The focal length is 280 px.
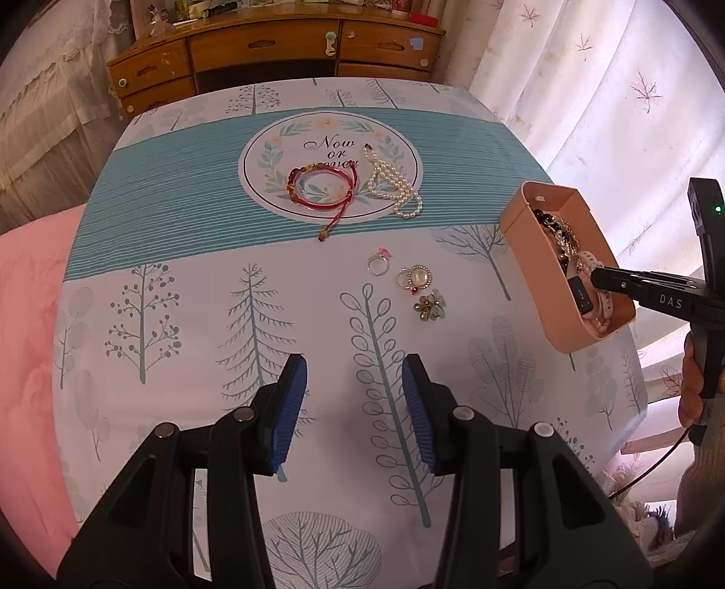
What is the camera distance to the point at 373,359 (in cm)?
19.0

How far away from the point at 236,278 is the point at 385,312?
11.9 cm

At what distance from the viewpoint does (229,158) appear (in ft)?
0.88

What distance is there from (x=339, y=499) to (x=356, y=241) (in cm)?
20.0

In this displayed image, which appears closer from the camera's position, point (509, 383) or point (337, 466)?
point (337, 466)

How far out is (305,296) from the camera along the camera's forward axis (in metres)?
0.21

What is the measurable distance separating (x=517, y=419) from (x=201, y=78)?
1.14 meters

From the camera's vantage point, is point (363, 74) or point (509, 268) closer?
point (509, 268)

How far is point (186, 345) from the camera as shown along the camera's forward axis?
0.18 metres

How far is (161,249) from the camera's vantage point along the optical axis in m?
0.21

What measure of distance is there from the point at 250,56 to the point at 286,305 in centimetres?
91.2

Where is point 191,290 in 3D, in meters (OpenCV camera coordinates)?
(-0.131, 0.004, 0.197)

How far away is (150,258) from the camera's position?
0.670 ft

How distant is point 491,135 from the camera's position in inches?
14.22

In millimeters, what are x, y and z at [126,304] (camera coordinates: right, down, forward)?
(-200, 16, 182)

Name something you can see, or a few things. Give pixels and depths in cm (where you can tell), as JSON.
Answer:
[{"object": "wooden dresser", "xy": [276, 50]}, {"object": "tablecloth-covered table", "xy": [181, 345], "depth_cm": 17.6}]

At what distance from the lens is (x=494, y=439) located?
0.06 meters

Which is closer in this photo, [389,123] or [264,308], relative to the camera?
[264,308]
